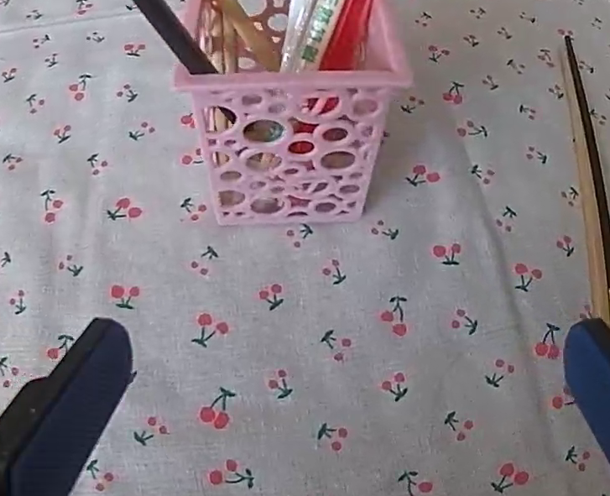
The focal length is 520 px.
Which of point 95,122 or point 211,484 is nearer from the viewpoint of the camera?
point 211,484

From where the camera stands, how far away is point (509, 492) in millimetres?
192

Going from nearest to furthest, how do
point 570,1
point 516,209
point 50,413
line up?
1. point 50,413
2. point 516,209
3. point 570,1

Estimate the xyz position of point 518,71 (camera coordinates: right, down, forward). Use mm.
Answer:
(137, -112, 299)

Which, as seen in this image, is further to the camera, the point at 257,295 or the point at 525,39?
the point at 525,39

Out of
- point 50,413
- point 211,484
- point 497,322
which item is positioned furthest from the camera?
point 497,322

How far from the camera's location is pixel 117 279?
0.750 feet

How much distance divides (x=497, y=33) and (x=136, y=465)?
1.097ft

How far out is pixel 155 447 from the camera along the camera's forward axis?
197mm

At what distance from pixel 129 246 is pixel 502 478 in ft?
0.648

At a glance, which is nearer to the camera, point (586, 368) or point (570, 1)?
point (586, 368)

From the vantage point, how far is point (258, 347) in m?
0.219

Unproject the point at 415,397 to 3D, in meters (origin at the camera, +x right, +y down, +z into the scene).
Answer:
(0.046, 0.065, 0.211)

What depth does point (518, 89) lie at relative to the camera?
29.2 centimetres

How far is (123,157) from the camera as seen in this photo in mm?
257

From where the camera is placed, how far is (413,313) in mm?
228

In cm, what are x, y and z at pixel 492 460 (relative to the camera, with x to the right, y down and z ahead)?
(7.7, 9.4, 19.9)

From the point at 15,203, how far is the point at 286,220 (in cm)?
14.4

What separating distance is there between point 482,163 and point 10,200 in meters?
0.255

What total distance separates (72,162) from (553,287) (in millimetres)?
256

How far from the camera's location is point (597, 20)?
33.1cm

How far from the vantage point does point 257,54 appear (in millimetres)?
200

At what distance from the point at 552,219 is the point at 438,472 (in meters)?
0.144
